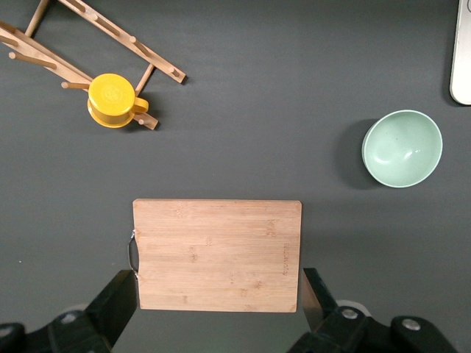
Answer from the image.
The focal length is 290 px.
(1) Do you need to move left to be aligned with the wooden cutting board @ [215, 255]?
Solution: Yes
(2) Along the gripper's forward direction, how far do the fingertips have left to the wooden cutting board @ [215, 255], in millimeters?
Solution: Approx. 401 millimeters
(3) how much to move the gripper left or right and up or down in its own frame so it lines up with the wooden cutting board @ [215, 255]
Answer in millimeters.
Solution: Left: 36 millimeters; down: 127 millimeters
